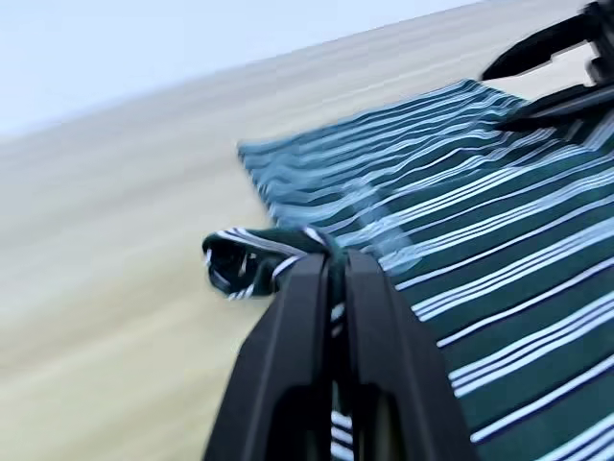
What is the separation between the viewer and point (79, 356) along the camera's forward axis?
0.581 feet

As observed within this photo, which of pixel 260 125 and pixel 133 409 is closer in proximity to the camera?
pixel 133 409

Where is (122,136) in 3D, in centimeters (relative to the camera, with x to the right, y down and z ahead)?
(-29.6, -17.0, 45.1)

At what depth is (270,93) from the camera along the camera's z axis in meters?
0.492

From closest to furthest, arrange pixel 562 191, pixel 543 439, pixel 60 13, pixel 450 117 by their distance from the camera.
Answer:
pixel 543 439 → pixel 562 191 → pixel 450 117 → pixel 60 13

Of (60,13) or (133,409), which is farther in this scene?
(60,13)

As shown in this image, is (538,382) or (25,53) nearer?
(538,382)

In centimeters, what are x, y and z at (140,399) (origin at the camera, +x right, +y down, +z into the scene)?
(-9.1, 8.0, 15.3)

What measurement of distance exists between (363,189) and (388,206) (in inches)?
1.22

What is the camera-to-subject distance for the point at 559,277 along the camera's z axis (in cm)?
16.6

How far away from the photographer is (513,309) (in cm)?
15.8

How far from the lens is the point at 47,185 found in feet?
1.217

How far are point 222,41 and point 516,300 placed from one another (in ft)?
2.236

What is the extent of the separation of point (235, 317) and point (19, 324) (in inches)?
6.33

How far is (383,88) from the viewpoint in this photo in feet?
1.364

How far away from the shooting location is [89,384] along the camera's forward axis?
16.3 cm

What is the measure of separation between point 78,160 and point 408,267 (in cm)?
47.6

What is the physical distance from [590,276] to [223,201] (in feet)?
0.924

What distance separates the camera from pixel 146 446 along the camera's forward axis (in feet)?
0.446

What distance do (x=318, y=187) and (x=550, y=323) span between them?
0.187m

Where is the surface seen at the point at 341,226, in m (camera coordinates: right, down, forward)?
(0.021, -0.015, 0.221)

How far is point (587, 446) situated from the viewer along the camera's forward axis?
0.362 feet

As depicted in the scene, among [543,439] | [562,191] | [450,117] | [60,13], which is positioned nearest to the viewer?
[543,439]
